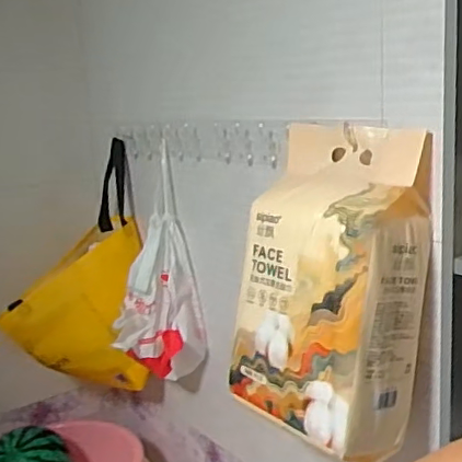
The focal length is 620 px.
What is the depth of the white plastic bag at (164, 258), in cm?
103.6
